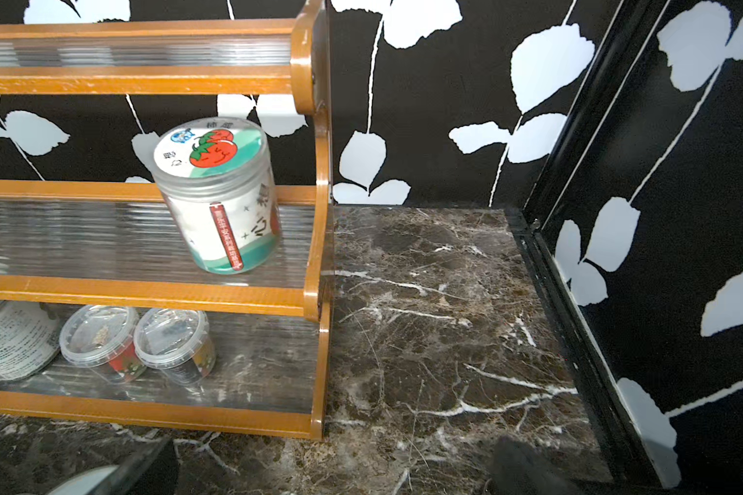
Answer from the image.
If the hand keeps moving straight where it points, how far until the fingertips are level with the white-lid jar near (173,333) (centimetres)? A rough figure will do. 20 cm
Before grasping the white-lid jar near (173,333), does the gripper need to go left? Yes
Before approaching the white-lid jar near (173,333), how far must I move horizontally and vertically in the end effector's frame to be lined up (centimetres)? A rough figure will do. 16 cm to the left / 11 cm down
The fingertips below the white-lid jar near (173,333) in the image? Yes
